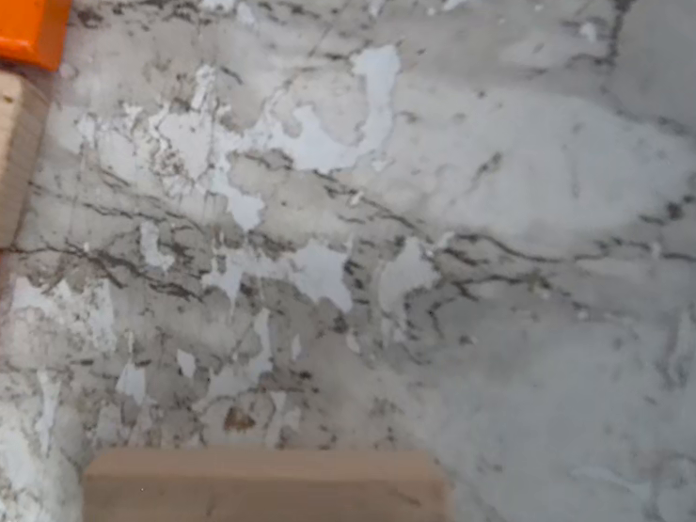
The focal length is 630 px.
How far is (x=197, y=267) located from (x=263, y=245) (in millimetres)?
13

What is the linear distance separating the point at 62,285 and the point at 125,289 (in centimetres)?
1.2

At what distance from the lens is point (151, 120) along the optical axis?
4.40 inches

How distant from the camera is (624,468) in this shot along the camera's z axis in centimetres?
12.6

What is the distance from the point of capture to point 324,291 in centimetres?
11.7

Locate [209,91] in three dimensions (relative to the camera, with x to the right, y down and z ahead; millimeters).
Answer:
(-26, -29, 114)

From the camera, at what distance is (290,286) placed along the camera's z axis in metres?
0.116

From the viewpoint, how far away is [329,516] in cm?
10.1

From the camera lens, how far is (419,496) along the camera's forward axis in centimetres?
10.3

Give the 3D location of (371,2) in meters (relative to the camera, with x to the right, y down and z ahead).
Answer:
(0.003, -0.044, 0.119)

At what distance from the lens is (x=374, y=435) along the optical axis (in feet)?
0.391

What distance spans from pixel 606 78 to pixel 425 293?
4.6 cm

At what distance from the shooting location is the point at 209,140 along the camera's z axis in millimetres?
114

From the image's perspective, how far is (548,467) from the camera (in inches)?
4.88

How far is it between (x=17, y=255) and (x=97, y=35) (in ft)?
0.137

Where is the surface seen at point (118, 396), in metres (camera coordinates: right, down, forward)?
(-0.042, 0.023, 0.111)

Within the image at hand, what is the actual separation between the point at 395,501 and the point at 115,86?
8.0cm

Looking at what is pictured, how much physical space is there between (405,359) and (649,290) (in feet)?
0.135
